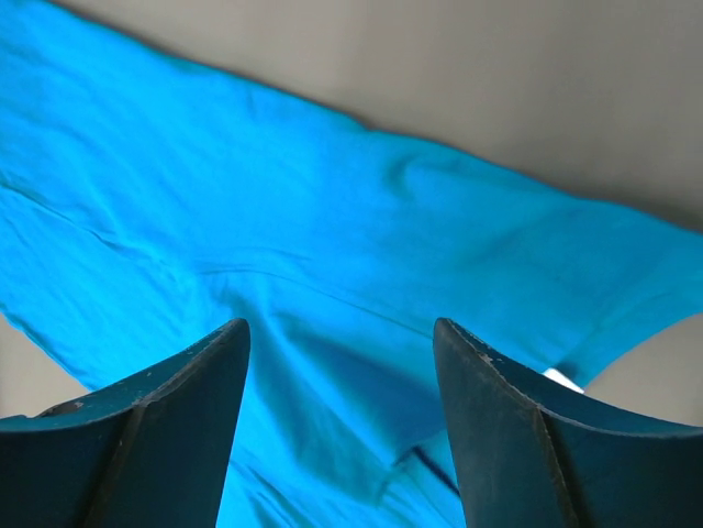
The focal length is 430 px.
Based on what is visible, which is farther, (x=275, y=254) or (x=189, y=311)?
(x=189, y=311)

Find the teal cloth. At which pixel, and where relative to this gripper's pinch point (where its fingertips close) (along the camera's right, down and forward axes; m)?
(330, 220), offset (-0.007, -0.044, 0.073)

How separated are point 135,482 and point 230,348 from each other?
55mm

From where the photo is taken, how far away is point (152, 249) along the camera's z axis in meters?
0.289

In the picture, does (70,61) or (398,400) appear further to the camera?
(70,61)

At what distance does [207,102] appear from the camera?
0.236 meters

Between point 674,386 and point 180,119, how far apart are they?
0.914 ft

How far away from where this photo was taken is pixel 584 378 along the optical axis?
18.9 cm

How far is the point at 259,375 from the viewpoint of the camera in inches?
10.78

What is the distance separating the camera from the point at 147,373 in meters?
0.095

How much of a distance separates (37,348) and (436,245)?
0.395 meters

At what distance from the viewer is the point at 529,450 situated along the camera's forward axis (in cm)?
7.3

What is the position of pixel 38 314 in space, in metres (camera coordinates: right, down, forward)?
(-0.276, 0.041, 0.376)

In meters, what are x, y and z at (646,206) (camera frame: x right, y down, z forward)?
(0.114, -0.024, 0.165)

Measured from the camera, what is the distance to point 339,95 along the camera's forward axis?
0.208 metres

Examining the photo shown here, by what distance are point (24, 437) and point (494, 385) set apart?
0.258ft

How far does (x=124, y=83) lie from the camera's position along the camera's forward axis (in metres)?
0.263

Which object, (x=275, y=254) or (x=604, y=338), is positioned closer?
(x=604, y=338)
